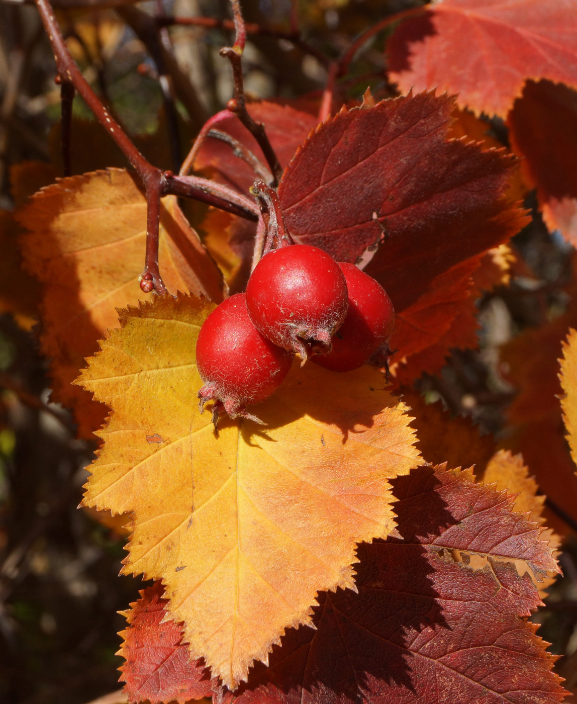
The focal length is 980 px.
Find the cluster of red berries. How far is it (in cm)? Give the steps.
Pixel: (290, 326)
Edges: (199, 372), (379, 283)
Size in pixels = sqrt((379 - 199)**2 + (372 - 283)**2) = 201 px
Physical size ~ 3.0 cm
Distance = focal length * physical size / size in pixels = 980 * 3.0 / 201 = 14.6 cm
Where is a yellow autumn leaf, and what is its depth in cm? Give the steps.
Pixel: (241, 484)
Edges: (120, 318), (323, 588)
Size in pixels = sqrt((323 - 120)**2 + (588 - 318)**2) = 338 px
Physical size ~ 5.2 cm
Distance = focal length * physical size / size in pixels = 980 * 5.2 / 338 = 15.1 cm
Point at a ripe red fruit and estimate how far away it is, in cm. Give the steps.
Pixel: (237, 361)
Edges: (227, 299), (246, 417)
Size in pixels = sqrt((246 - 227)**2 + (417 - 299)**2) = 120 px
Physical size ~ 1.8 cm
Distance = focal length * physical size / size in pixels = 980 * 1.8 / 120 = 14.7 cm
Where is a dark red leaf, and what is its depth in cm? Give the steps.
Pixel: (401, 192)
Edges: (285, 171), (521, 215)
Size in pixels = sqrt((521 - 285)**2 + (215 - 171)**2) = 240 px
Physical size ~ 4.1 cm
Distance = focal length * physical size / size in pixels = 980 * 4.1 / 240 = 16.7 cm
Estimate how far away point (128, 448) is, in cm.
15.0
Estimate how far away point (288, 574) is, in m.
0.15
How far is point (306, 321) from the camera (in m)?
0.14
